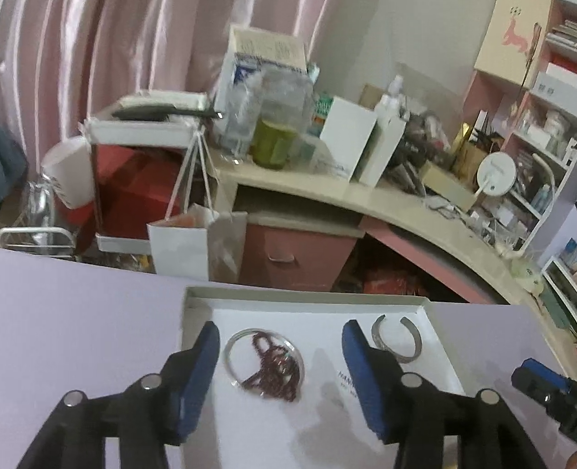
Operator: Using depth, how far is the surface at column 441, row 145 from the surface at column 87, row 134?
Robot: ~42.2 inches
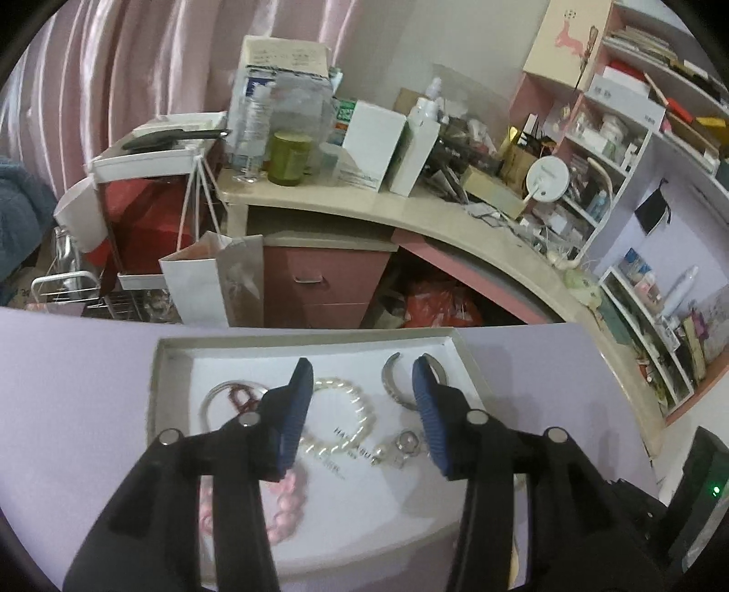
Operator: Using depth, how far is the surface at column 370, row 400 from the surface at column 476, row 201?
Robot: ~29.4 inches
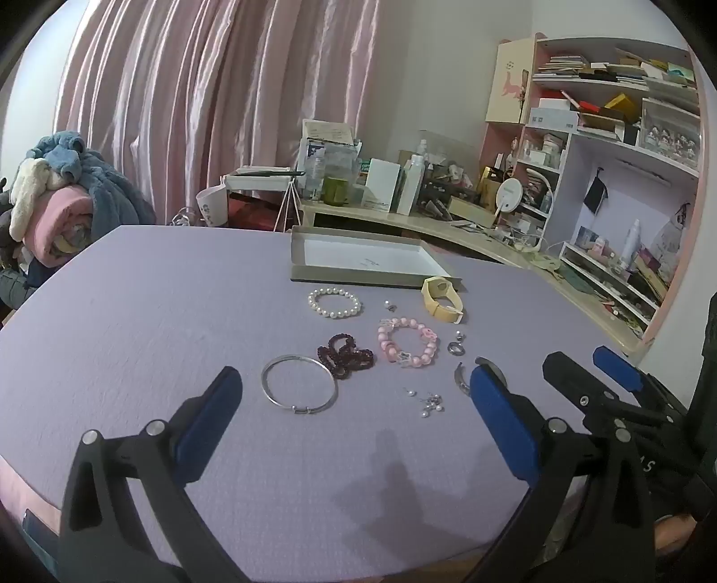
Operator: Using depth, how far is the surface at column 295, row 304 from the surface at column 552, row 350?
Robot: ~16.4 inches
